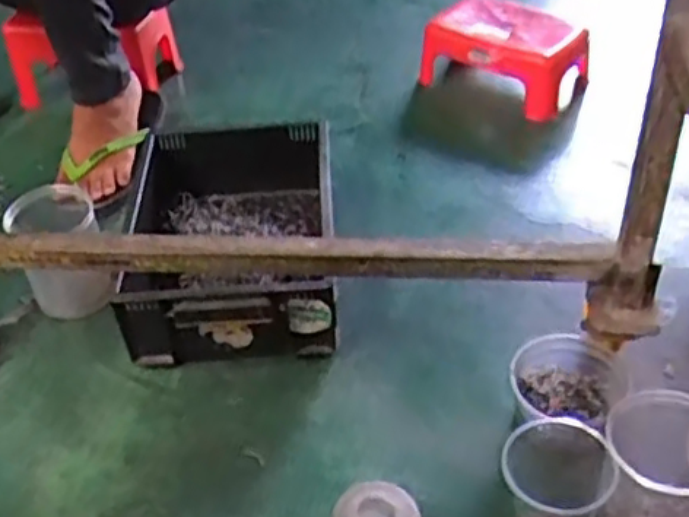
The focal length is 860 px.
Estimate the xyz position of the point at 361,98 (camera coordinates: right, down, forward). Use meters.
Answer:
(0.028, -0.262, 1.412)

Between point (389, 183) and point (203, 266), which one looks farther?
point (389, 183)

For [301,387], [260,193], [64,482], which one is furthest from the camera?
[260,193]

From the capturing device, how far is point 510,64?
1.428 meters

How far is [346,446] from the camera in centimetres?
90.6

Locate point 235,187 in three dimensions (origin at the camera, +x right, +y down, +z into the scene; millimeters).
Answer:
(-159, -103, 1255)

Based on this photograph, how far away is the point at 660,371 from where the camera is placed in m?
1.008

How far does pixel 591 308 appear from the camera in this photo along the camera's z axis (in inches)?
36.07

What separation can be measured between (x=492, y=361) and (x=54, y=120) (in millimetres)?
942

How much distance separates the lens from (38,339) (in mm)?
1047

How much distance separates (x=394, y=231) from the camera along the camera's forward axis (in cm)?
129.0

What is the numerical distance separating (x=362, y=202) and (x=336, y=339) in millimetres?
326

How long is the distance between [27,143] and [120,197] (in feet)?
0.964

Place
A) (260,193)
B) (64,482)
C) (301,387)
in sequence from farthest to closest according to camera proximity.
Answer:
(260,193) > (301,387) > (64,482)

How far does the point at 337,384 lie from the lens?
1020 millimetres

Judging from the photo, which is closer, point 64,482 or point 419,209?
point 64,482

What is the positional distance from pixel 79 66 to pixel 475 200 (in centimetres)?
59.6

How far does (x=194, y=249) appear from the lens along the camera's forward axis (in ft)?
2.965

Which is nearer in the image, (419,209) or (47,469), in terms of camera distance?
(47,469)

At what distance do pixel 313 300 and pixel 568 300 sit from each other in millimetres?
322

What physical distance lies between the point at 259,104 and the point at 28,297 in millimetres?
563

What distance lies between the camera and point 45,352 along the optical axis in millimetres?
1029

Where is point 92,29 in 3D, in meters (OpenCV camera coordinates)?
(-0.345, -0.313, 1.170)
